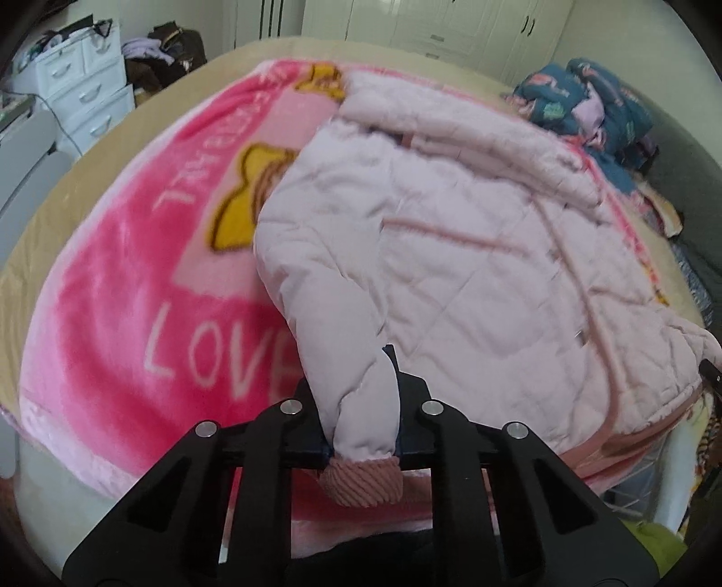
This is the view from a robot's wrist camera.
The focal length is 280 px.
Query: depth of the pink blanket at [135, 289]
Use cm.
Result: 16.0 cm.
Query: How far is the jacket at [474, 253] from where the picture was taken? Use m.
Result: 0.202 m.
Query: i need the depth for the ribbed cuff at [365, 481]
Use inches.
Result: 2.5 in.
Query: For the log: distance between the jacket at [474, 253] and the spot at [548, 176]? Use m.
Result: 0.253 m.
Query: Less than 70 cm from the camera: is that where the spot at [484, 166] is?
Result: Yes.
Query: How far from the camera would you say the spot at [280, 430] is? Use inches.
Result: 2.7 in.
